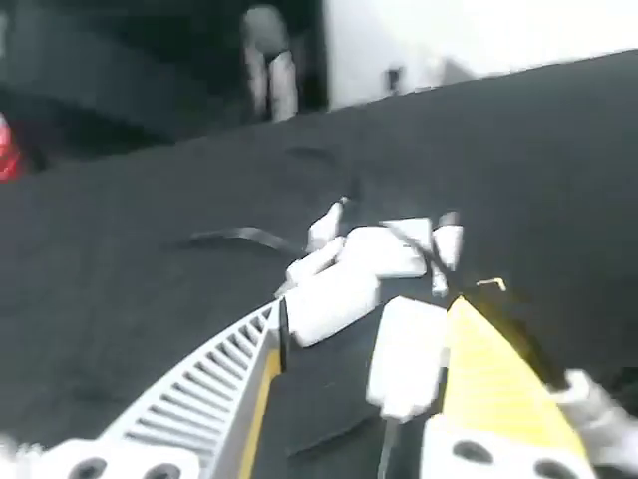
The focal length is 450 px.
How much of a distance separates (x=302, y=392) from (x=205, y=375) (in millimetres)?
151

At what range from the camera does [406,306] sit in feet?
0.771

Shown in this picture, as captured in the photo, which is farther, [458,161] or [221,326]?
[458,161]

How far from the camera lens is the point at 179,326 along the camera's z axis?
275mm

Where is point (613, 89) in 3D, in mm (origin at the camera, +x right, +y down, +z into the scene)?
(292, -138, 433)

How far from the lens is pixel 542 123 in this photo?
15.87 inches

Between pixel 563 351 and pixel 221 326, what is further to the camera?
pixel 221 326

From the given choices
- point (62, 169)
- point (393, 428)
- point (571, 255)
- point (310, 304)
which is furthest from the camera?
point (62, 169)

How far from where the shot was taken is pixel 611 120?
396 mm

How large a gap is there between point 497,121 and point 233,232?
26.0 cm

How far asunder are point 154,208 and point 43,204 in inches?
4.00

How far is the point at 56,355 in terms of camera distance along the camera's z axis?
0.880 ft

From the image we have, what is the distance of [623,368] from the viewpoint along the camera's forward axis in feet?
0.751

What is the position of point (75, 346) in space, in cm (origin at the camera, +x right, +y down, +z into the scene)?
(-13.9, 6.8, 27.2)

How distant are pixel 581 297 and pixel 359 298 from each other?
130 mm

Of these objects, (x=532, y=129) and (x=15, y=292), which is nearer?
(x=15, y=292)

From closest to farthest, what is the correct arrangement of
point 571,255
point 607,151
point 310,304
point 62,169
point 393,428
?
point 393,428
point 310,304
point 571,255
point 607,151
point 62,169

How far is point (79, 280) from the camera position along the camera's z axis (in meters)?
0.313

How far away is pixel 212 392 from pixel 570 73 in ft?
1.671

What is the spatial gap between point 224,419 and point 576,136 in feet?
1.318

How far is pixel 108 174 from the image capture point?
0.410 m

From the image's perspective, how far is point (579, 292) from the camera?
0.874ft

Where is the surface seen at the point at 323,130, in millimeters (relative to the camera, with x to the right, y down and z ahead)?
(15, -98, 429)
